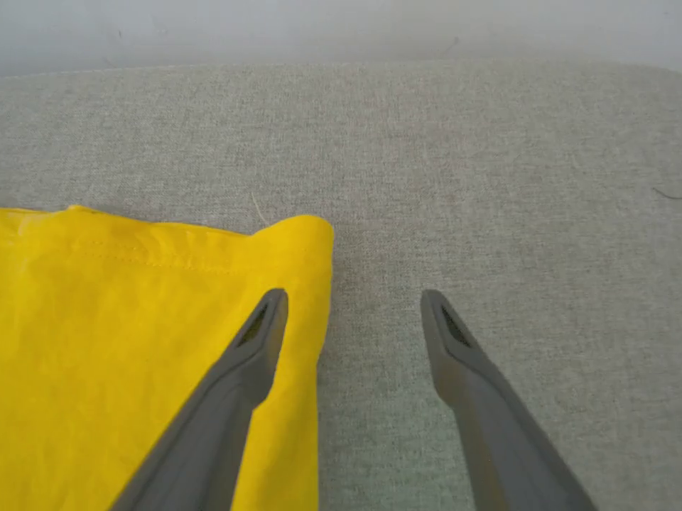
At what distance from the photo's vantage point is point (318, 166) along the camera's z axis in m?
0.166

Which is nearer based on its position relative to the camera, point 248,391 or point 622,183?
point 248,391

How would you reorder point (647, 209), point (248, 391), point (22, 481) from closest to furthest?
point (248, 391), point (22, 481), point (647, 209)

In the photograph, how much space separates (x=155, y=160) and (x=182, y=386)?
10.5 centimetres

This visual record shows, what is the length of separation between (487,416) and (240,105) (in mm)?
179

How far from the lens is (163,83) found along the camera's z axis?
0.630ft

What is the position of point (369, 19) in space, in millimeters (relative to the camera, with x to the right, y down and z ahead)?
(22, -184, 268)

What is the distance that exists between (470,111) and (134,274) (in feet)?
0.583

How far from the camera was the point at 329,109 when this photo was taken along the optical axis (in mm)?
182

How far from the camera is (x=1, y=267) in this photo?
0.143m

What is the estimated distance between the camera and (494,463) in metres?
0.060

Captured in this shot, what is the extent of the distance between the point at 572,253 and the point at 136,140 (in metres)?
0.212

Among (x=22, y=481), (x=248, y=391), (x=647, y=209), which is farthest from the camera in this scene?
(x=647, y=209)

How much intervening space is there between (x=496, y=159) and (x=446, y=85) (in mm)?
55

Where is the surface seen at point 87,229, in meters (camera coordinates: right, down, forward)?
(-0.103, -0.011, 0.143)

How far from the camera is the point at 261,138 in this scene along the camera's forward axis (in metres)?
0.173

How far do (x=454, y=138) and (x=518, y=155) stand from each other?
3.3 cm

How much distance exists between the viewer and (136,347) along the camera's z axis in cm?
13.1

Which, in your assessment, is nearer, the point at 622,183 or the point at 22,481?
the point at 22,481

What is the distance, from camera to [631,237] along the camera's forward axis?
156 millimetres

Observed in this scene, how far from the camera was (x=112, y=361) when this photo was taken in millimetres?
129

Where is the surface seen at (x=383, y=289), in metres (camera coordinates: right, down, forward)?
(0.017, 0.014, 0.143)

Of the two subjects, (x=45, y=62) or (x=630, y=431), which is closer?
(x=630, y=431)
